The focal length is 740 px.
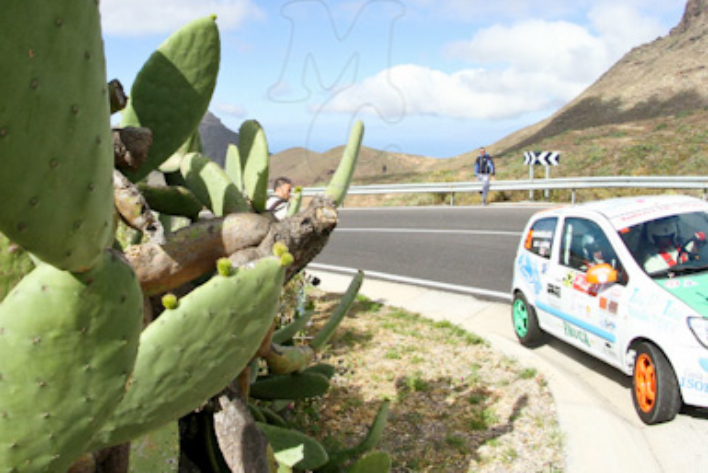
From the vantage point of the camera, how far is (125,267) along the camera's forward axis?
1946mm

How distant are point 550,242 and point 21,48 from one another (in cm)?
678

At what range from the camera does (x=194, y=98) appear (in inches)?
135

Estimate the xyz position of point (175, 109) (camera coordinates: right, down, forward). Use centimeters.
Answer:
(-86, -61, 344)

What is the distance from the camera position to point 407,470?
5.07m

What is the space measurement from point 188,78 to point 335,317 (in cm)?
242

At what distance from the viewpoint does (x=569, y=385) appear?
21.9 feet

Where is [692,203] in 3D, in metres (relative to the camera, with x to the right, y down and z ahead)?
(2.94, -0.34, 7.10)

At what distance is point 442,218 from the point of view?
19027mm

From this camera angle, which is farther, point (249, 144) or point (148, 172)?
point (249, 144)

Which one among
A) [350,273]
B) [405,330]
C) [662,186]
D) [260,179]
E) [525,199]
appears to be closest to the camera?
[260,179]

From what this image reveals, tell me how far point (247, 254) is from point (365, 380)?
395 cm

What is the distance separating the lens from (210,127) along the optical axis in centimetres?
1184

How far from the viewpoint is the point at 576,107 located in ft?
245

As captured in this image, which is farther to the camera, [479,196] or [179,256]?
[479,196]

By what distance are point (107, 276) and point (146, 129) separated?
161 cm

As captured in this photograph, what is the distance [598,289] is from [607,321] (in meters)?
0.28

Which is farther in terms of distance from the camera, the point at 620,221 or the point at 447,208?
the point at 447,208

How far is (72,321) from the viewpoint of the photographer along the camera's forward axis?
1877 millimetres

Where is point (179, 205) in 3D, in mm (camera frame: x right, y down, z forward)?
(-978, -174, 4066)

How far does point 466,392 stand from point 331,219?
3.82m

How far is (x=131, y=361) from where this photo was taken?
80.8 inches

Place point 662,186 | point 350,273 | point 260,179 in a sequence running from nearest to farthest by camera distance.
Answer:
point 260,179
point 350,273
point 662,186
